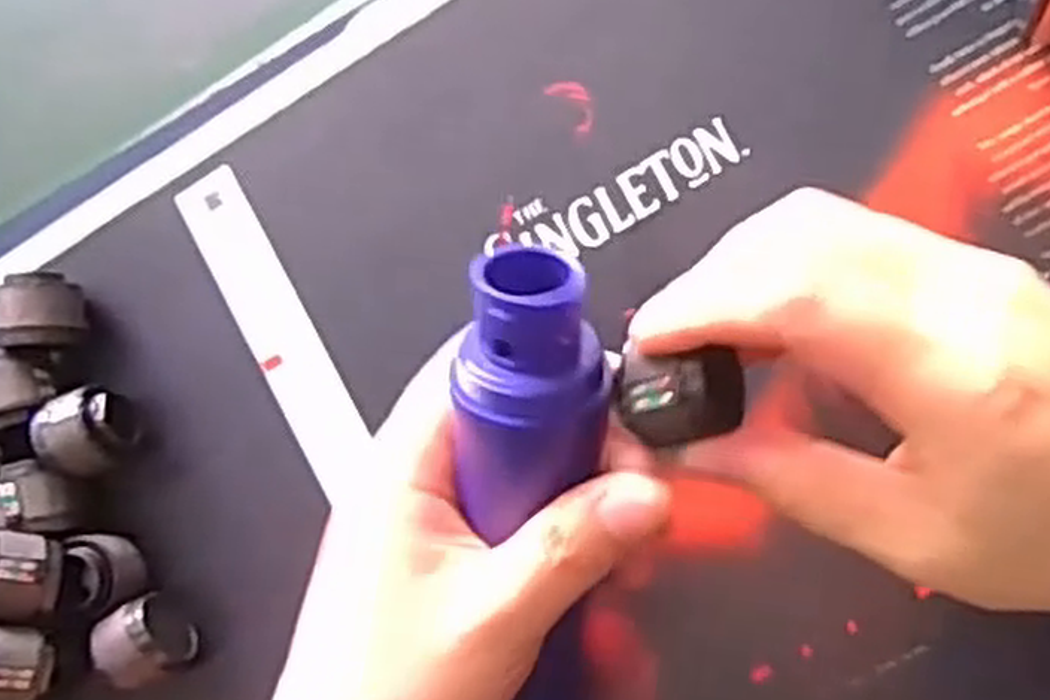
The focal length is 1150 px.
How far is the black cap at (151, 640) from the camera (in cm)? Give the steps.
Opposite edges: (91, 664), (191, 620)
True span ≈ 3.9 cm
Apparent span = √((191 - 91)² + (664 - 620)²) = 109 px
Distance from the camera = focal length × true span / apparent span = 1150 × 3.9 / 109 = 41.1 cm
